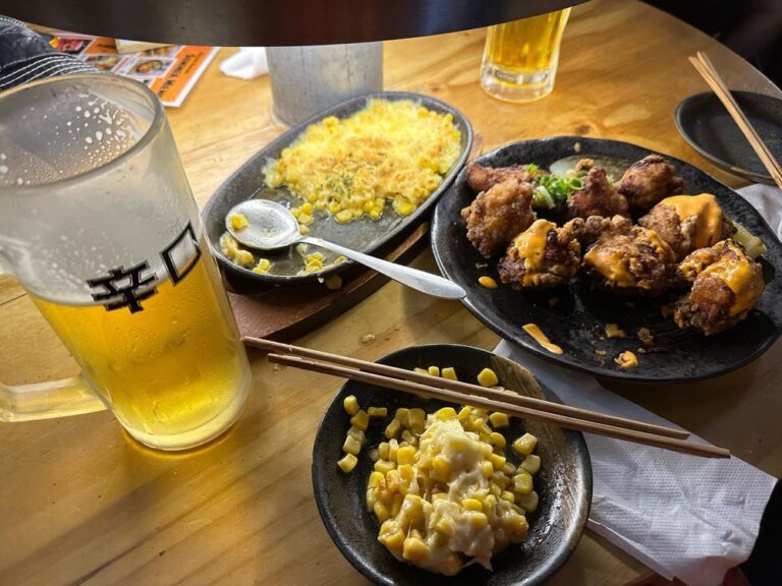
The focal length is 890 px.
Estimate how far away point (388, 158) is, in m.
0.57
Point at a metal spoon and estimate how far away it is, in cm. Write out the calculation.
Position in the image: (286, 234)
Edge pixels: (229, 212), (465, 295)
Size in pixels = sqrt((465 - 229)^2 + (295 - 212)^2) = 250 px
Actual size: about 14.6 cm
Depth = focal length * actual size / size in pixels = 890 * 14.6 / 250 = 52.0 cm
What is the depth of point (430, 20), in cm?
37.2
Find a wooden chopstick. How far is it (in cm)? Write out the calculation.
Position in the image: (503, 407)
Edge pixels: (271, 354), (727, 456)
Size in pixels = sqrt((727 - 271)^2 + (456 - 354)^2) = 467 px
Actual size: about 20.7 cm
Depth = focal length * actual size / size in pixels = 890 * 20.7 / 467 = 39.4 cm
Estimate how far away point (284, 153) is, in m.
0.57
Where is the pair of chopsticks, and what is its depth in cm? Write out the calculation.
Position in the image: (484, 398)
Edge pixels: (247, 341), (728, 455)
Size in pixels = sqrt((728 - 247)^2 + (455 - 341)^2) = 494 px
Actual size: about 22.2 cm
Depth = focal length * actual size / size in pixels = 890 * 22.2 / 494 = 40.0 cm
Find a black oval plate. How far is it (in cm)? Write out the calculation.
Position in the image: (322, 224)
Edge pixels: (212, 246), (470, 136)
Size in pixels = sqrt((470 - 212)^2 + (246 - 136)^2) = 280 px
Actual size: about 17.0 cm
Depth = focal length * actual size / size in pixels = 890 * 17.0 / 280 = 54.0 cm
